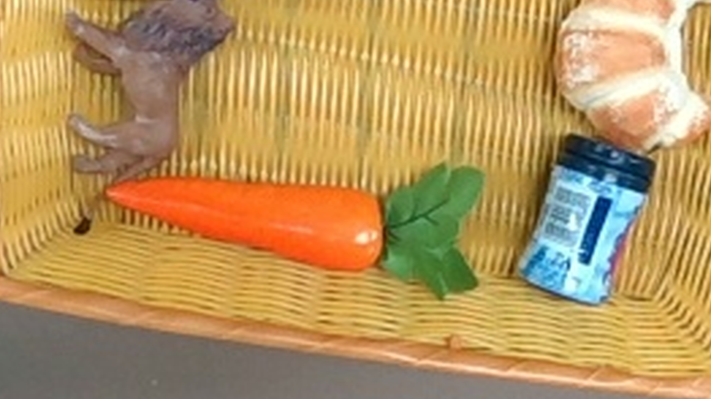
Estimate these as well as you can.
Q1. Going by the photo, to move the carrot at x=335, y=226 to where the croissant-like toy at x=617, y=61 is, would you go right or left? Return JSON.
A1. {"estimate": "right"}

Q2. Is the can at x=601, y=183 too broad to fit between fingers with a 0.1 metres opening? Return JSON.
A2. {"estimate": false}

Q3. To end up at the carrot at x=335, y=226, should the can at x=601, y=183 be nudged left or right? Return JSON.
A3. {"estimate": "left"}

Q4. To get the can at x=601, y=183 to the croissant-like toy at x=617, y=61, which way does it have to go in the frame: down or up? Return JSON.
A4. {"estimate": "up"}

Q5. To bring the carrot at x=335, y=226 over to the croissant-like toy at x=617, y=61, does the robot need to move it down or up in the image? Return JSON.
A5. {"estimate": "up"}

